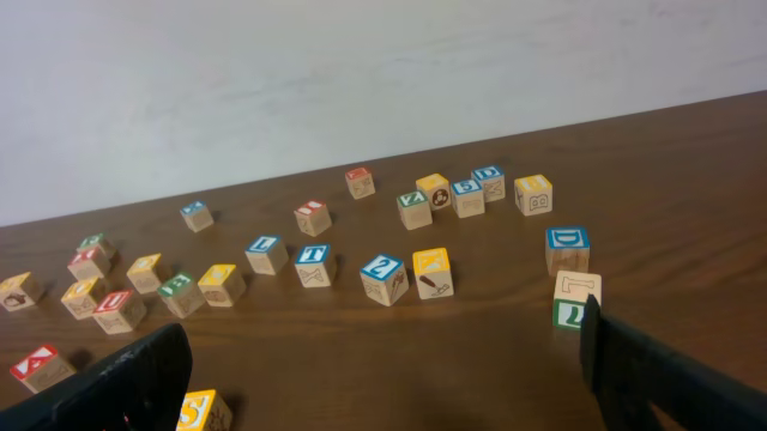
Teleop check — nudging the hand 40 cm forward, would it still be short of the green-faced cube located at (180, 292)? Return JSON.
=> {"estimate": false}
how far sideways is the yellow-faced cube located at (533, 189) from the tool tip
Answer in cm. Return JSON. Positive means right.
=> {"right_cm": 16}
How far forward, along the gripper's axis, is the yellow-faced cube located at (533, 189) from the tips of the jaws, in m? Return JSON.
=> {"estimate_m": 0.30}
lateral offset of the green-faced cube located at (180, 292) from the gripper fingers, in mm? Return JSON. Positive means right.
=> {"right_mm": -197}
